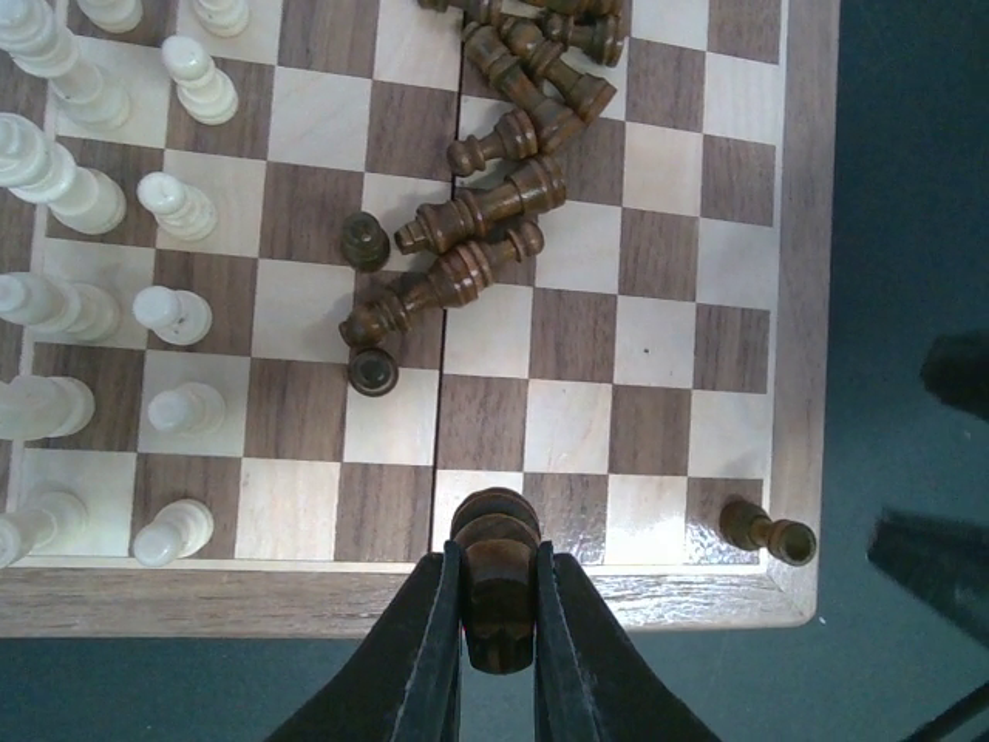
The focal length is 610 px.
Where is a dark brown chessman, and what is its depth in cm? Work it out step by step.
Position in the image: (465, 271)
Edge pixels: (348, 343), (538, 228)
Apparent span = sqrt((538 - 348)^2 + (343 - 228)^2) = 222 px
Actual span ≈ 6.8 cm
Depth = focal length * actual span / apparent span = 610 * 6.8 / 222 = 18.7 cm
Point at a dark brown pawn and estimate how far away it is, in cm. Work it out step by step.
Position in the image: (513, 139)
Edge pixels: (448, 157), (533, 129)
Apparent span = sqrt((533 - 448)^2 + (157 - 129)^2) = 89 px
Actual span ≈ 2.8 cm
Depth = focal length * actual span / apparent span = 610 * 2.8 / 89 = 19.2 cm
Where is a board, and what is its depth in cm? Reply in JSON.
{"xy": [606, 385], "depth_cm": 20.6}
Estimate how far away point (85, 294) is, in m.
0.161
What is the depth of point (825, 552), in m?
0.249
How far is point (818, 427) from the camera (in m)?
0.223
